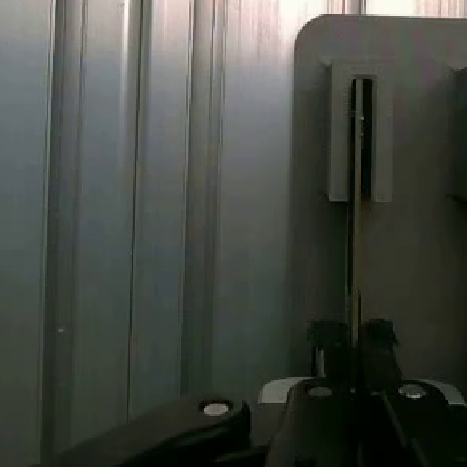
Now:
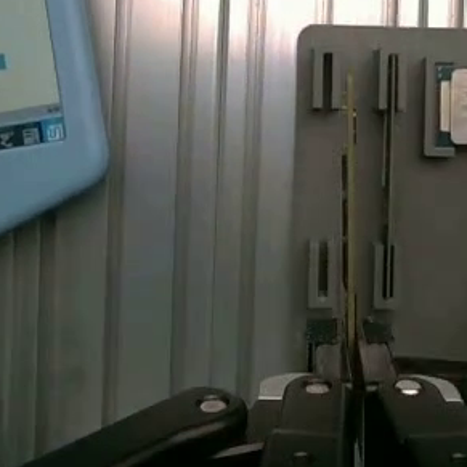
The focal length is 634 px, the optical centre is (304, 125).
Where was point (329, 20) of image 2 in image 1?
[359, 3]
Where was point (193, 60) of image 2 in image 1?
[78, 88]
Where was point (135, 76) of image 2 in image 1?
out of view
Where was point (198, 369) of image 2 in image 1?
out of view
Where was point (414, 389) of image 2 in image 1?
on the gripper
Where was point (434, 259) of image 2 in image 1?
out of view
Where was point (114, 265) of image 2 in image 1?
out of view
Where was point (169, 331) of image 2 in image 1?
out of view
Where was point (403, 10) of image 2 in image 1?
out of view
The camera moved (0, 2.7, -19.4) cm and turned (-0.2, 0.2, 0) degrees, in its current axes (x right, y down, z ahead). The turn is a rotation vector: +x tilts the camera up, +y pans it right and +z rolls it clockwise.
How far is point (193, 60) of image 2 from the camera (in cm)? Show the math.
Same point in image 1: (78, 88)
Lens distortion: small
Corrected for the turn = (78, 88) rotated by (0.2, -0.2, 0) degrees = (75, 86)
Disparity in x = 75 − 193 = -118 px
Pixels from centre = 75 − 304 = -229 px
Depth = (focal length × move right − pixels from centre × move ahead) / disparity = (634 × 0 − (-229) × (-19.4)) / (-118) = (0 − 4442.6) / (-118) = -4442.6 / (-118) = 37.6 cm
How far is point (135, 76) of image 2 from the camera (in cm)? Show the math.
Same point in image 1: out of view, so can't triangulate
Depth by eye ≈ 37.3 cm
